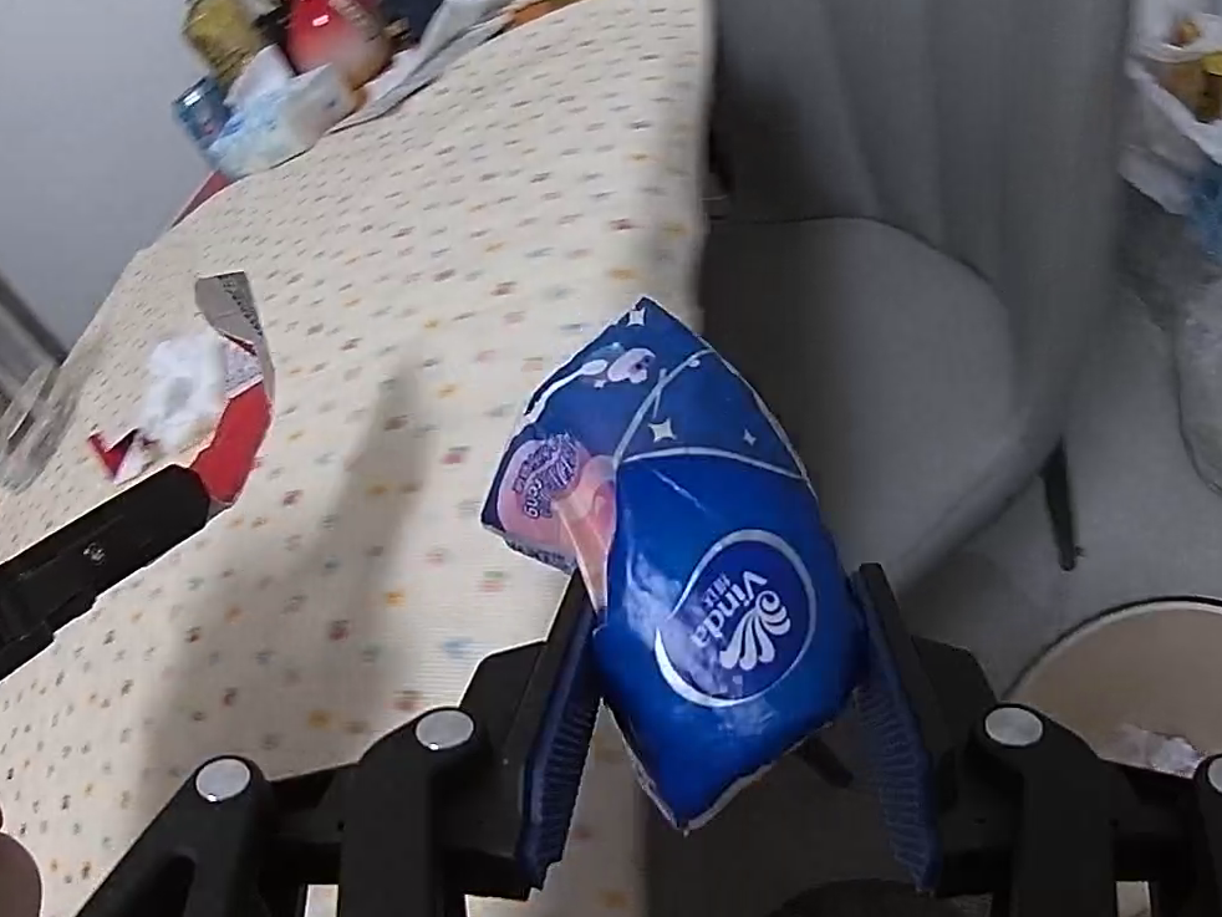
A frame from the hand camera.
Sorting detections by x ascending, would the trash bin at <1202, 673> come after or before an object sitting exactly at the image centre? after
A vertical line starts at the photo's centre and slides sideways. To reach a side edge without ever crossing the trash bin at <1202, 673>, which way should it slide, left or right? left
